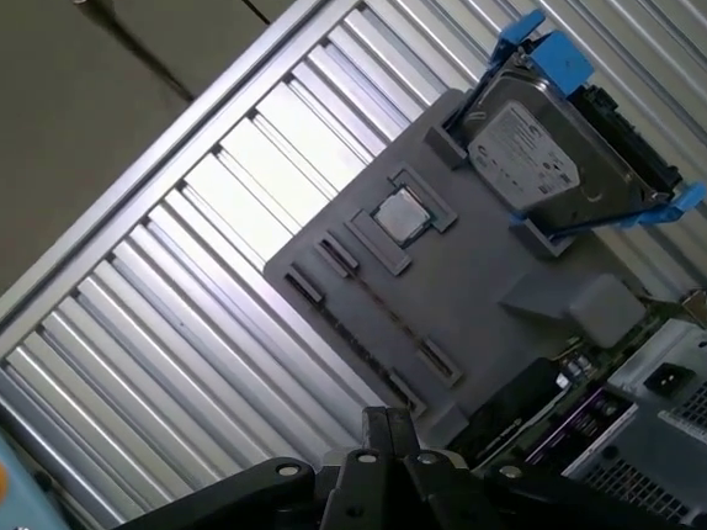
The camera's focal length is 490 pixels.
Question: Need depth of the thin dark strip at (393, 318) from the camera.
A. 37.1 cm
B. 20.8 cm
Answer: A

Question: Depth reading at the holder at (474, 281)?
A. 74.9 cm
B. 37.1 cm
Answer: B

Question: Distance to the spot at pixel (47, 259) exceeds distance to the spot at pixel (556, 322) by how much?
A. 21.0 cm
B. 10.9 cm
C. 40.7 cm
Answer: B

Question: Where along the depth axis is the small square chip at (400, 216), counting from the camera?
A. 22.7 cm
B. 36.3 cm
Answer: B

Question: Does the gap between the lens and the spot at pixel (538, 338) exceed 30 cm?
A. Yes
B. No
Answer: A

